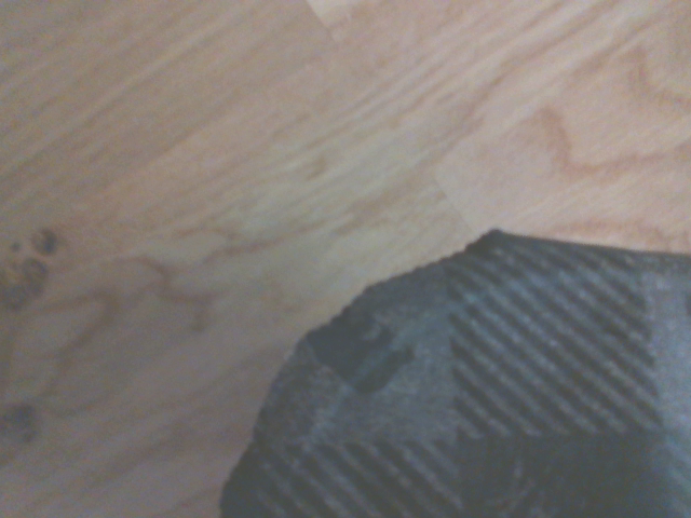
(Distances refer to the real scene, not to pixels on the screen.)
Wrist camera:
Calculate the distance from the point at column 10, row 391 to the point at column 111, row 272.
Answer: Approximately 4.9 cm.
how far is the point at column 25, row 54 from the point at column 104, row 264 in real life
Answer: Approximately 6.8 cm.
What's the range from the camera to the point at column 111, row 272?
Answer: Approximately 20.9 cm.
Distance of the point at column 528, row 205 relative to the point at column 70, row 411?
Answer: Approximately 16.2 cm.
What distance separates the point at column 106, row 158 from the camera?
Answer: Approximately 20.7 cm.
